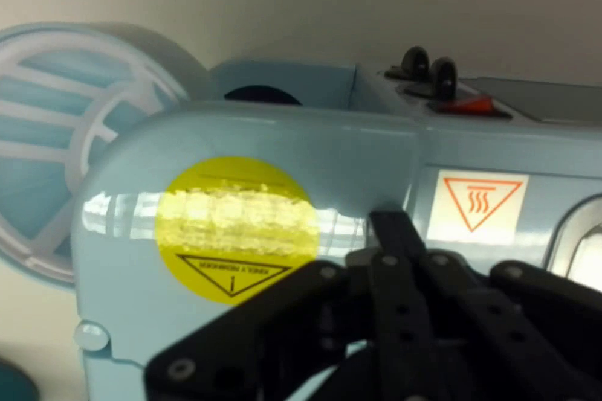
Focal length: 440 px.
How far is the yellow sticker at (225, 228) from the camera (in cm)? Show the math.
Physical size ≈ 6.4 cm
Edge pixels: (165, 264), (298, 185)
Size in the image = √((298 - 165)² + (264 - 185)²) = 155 px
Depth = focal length × physical size / size in the image = 440 × 6.4 / 155 = 18.2 cm
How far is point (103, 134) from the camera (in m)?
0.218
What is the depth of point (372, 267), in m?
0.125
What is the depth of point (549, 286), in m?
0.113
